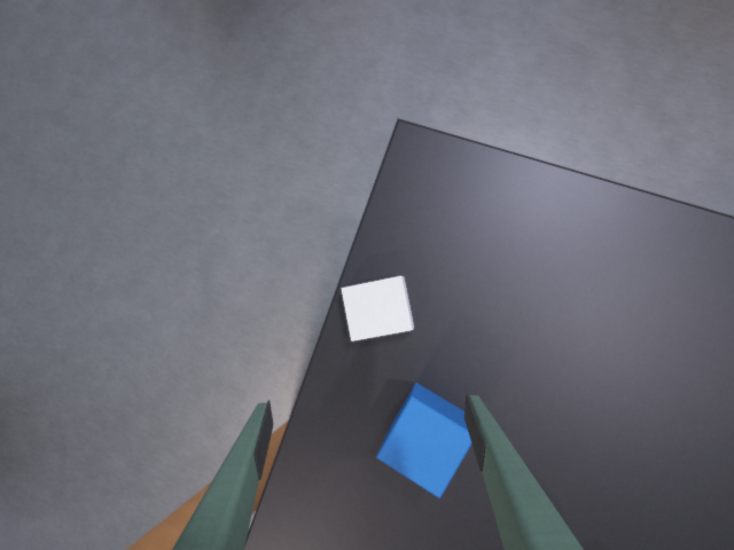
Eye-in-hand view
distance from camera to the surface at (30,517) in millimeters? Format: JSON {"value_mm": 1270}
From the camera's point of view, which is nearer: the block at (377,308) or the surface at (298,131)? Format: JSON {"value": "block at (377,308)"}
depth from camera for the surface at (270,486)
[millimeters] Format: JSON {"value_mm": 275}
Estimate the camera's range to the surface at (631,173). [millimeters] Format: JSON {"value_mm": 1026}
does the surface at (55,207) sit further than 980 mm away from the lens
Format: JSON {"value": true}
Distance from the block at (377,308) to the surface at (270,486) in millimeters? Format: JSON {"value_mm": 134}
